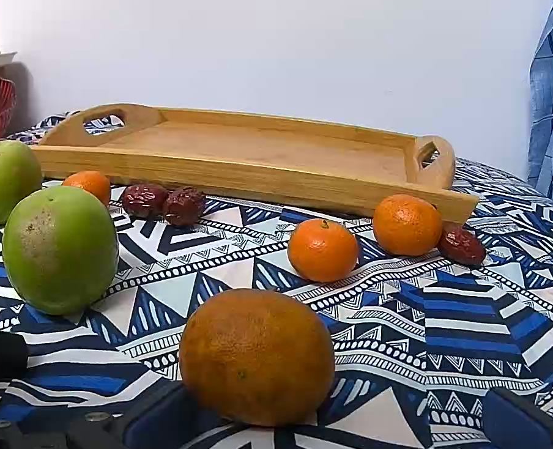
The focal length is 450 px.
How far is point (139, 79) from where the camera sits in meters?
0.750

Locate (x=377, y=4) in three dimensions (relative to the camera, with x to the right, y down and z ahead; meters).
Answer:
(0.148, -0.356, 0.659)

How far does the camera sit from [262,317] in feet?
0.432

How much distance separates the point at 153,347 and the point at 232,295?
61mm

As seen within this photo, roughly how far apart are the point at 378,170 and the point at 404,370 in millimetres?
267

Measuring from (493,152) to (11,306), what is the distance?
2.417 ft

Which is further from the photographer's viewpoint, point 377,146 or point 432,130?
point 432,130

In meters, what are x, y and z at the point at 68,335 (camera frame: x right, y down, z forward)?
(-0.093, 0.045, 0.183)

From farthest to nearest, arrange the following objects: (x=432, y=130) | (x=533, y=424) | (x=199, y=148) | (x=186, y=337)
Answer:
1. (x=432, y=130)
2. (x=199, y=148)
3. (x=186, y=337)
4. (x=533, y=424)

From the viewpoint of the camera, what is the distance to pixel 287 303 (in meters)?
0.140

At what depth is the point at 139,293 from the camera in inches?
8.36

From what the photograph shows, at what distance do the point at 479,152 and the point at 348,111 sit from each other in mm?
233

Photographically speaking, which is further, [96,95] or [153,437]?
[96,95]

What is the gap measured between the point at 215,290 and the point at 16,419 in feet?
0.368

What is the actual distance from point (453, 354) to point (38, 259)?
179 millimetres

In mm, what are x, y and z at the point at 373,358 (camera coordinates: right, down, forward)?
(37, 52, 170)

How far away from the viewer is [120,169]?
0.333m

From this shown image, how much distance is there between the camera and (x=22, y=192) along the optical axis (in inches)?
10.55

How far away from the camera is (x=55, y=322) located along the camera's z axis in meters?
0.191

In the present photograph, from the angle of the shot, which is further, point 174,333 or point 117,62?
point 117,62

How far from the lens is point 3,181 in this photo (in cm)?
25.6

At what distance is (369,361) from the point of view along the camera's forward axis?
167 mm

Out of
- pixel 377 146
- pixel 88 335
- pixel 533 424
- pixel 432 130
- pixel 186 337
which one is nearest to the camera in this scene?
pixel 533 424
